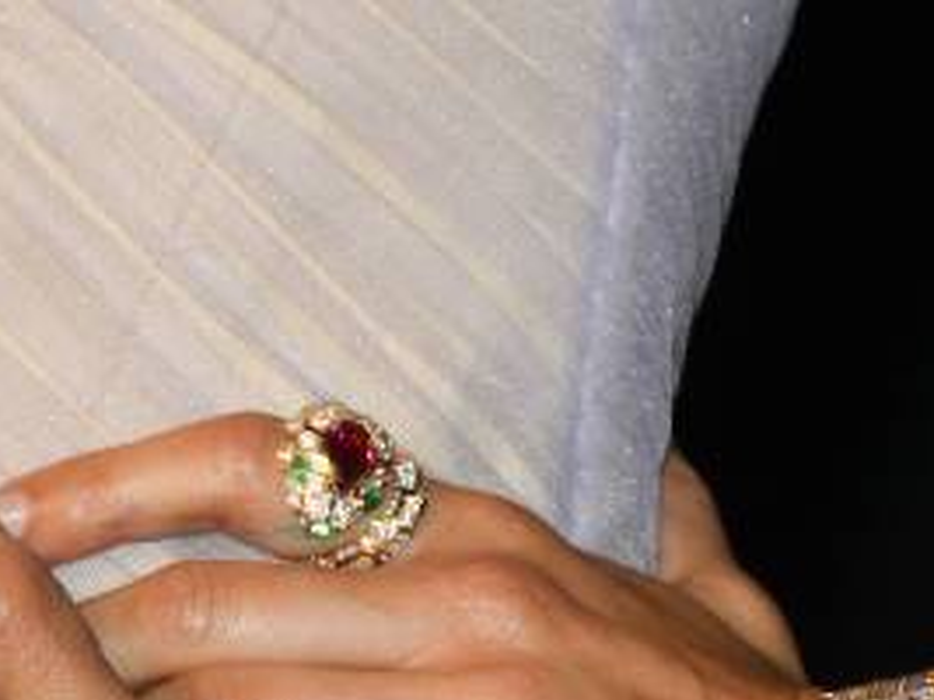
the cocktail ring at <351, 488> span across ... 24 mm
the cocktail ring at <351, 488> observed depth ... 772 mm
